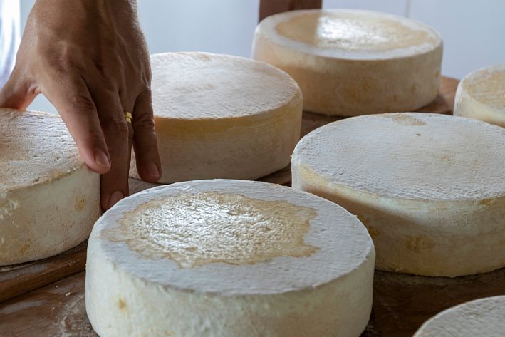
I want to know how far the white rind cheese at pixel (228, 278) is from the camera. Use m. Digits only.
0.739
